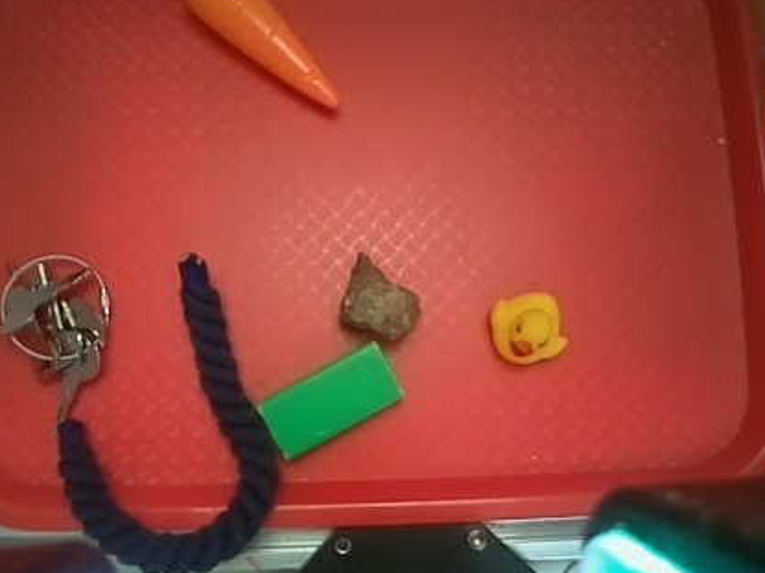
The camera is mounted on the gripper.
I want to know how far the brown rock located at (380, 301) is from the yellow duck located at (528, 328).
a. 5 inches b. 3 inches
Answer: b
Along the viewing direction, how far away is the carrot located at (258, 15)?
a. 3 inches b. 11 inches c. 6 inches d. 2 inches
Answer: b
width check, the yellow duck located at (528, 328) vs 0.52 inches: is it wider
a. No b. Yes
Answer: b
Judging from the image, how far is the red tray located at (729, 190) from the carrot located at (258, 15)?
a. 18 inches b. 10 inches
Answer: b
